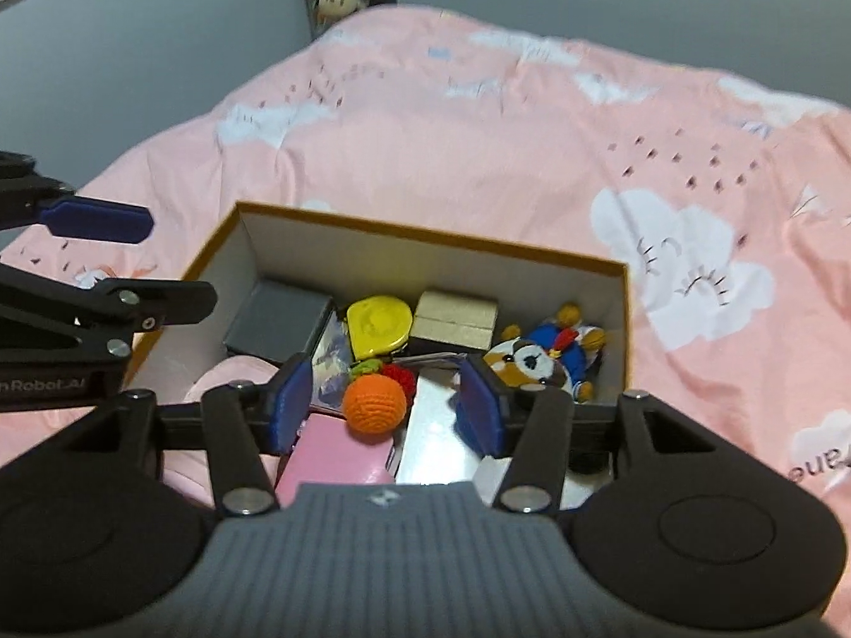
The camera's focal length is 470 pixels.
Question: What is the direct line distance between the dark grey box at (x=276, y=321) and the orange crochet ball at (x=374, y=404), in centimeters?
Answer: ~11.6cm

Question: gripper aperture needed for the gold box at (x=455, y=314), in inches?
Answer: Roughly 2.2in.

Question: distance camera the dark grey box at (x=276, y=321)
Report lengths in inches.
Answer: That's 14.6in.

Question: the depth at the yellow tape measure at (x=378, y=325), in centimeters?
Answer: Somewhere near 35.0cm.

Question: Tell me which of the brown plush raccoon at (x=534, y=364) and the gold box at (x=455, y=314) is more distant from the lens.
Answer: The gold box is farther.

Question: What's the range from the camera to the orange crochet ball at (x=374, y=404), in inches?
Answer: Close to 11.8in.

